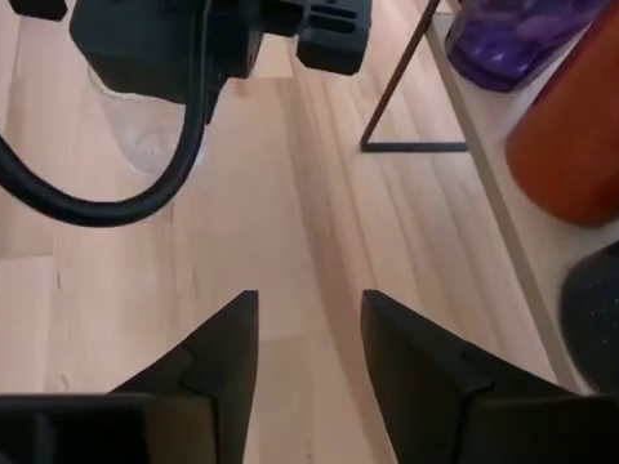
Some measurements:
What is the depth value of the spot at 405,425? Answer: ~8.2cm
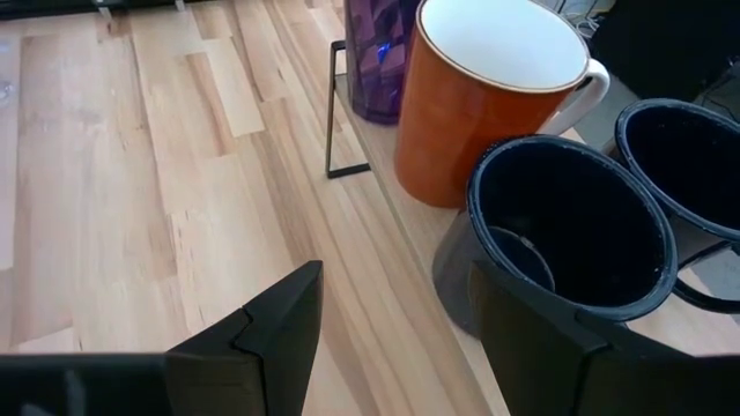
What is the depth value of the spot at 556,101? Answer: ~19.0cm
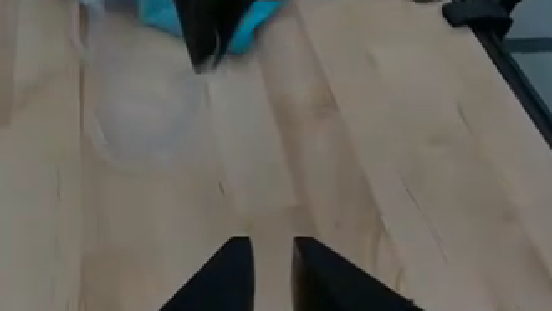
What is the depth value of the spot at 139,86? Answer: ~38.9cm
